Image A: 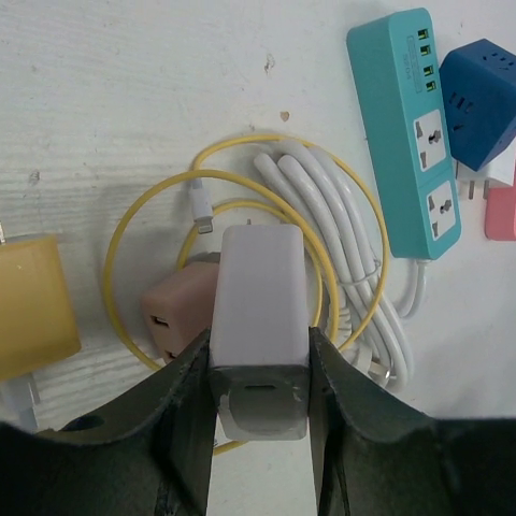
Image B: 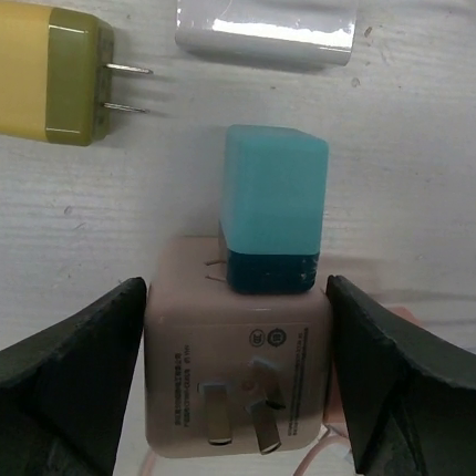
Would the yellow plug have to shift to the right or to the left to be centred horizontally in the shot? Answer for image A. right
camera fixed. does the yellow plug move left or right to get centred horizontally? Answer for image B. right
